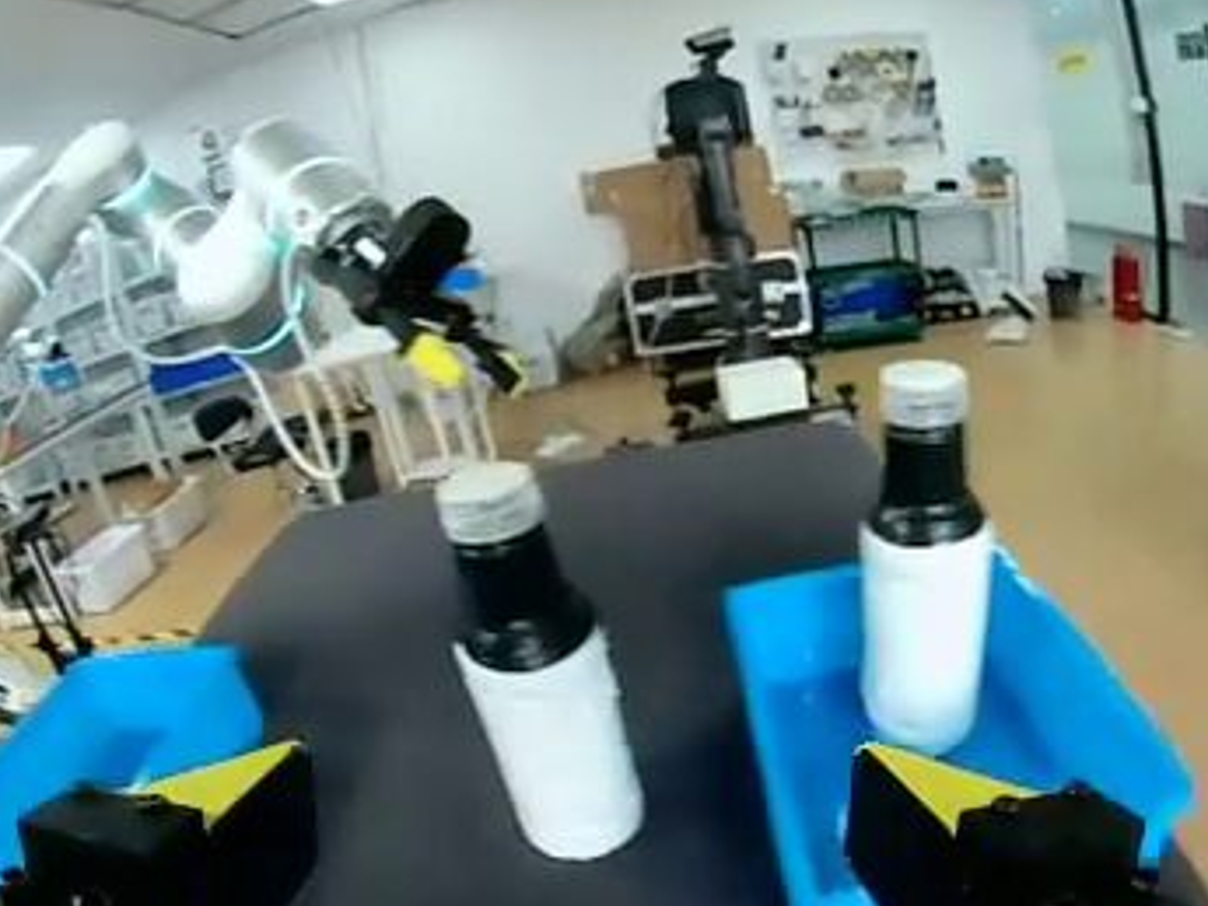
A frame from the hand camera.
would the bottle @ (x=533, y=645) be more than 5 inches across no
